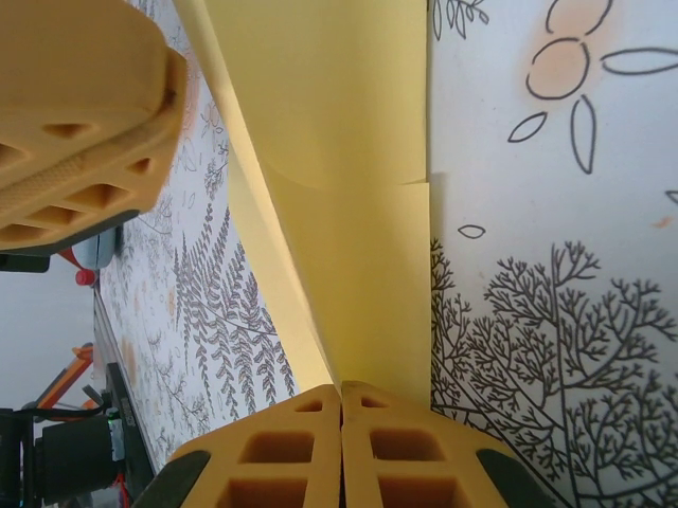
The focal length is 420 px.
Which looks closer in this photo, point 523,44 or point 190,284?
point 523,44

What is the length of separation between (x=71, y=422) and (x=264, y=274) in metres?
0.34

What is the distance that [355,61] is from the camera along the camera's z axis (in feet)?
0.28

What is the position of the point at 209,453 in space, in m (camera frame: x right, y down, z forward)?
(-0.020, 0.031, 0.063)

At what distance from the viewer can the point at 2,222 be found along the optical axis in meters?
0.08

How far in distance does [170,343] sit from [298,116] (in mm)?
213

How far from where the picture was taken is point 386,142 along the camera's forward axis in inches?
3.36

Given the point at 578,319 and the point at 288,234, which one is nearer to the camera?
the point at 578,319

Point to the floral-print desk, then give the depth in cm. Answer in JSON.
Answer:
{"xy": [551, 264], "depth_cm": 6.4}

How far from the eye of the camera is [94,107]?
0.06 metres

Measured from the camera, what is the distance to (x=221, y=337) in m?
0.18

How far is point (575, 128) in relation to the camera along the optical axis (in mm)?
61

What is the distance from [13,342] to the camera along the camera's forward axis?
0.58 meters

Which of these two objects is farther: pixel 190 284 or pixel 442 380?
pixel 190 284

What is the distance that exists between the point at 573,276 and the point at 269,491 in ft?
0.18

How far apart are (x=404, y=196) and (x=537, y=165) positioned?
26mm

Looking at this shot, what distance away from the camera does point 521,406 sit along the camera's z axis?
0.226 feet

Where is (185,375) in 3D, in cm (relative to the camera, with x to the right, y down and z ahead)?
(-8.6, 6.8, 23.2)
